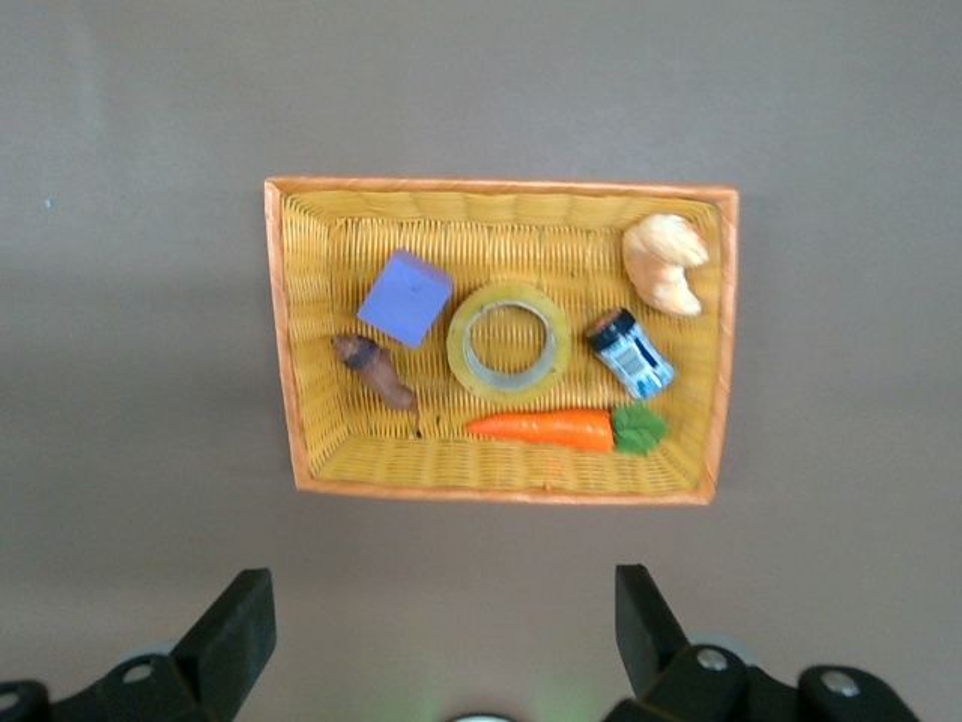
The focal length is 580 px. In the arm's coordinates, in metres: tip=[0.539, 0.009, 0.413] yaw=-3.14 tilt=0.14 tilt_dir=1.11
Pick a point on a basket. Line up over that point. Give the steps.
Basket: at (549, 236)
Going straight down, the gripper lands at: (494, 324)
Offset right in the image ≈ 0.051 m
Offset up in the image ≈ 0.083 m
Image right, in the arm's axes = (cos(yaw), sin(yaw)) = (cos(-3.14), sin(-3.14)) = (-1.000, -0.002)
Image up, in the arm's axes = (-sin(yaw), cos(yaw)) = (0.002, -1.000)
Move = offset right · image right + offset up · image up = 0.051 · (-1.000, -0.002) + 0.083 · (0.002, -1.000) = (-0.051, -0.083) m
New position = tip + move = (0.539, 0.009) + (-0.051, -0.083) = (0.488, -0.074) m
Length of the move = √((-0.051)² + (-0.083)²) = 0.097 m
Lined up to begin with (within 0.02 m)? 0.097 ≥ 0.02, so no
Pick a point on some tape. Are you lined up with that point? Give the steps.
Tape: at (496, 387)
Going straight down, the gripper lands at: (494, 324)
Offset right in the image ≈ 0.003 m
Offset up in the image ≈ -0.054 m
Image right, in the arm's axes = (cos(yaw), sin(yaw)) = (cos(-3.14), sin(-3.14)) = (-1.000, -0.002)
Image up, in the arm's axes = (-sin(yaw), cos(yaw)) = (0.002, -1.000)
Move = offset right · image right + offset up · image up = 0.003 · (-1.000, -0.002) + (-0.054) · (0.002, -1.000) = (-0.003, 0.054) m
New position = tip + move = (0.539, 0.009) + (-0.003, 0.054) = (0.536, 0.063) m
Length of the move = √((-0.003)² + 0.054²) = 0.054 m
Lined up (within 0.02 m)? 0.054 ≥ 0.02, so no
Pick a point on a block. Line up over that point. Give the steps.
Block: at (409, 294)
Going straight down, the gripper lands at: (494, 324)
Offset right in the image ≈ -0.070 m
Offset up in the image ≈ 0.038 m
Image right, in the arm's axes = (cos(yaw), sin(yaw)) = (cos(-3.14), sin(-3.14)) = (-1.000, -0.002)
Image up, in the arm's axes = (-sin(yaw), cos(yaw)) = (0.002, -1.000)
Move = offset right · image right + offset up · image up = -0.070 · (-1.000, -0.002) + 0.038 · (0.002, -1.000) = (0.070, -0.038) m
New position = tip + move = (0.539, 0.009) + (0.070, -0.038) = (0.609, -0.029) m
Length of the move = √(0.070² + (-0.038)²) = 0.080 m
Lined up to begin with (within 0.02 m)? 0.080 ≥ 0.02, so no
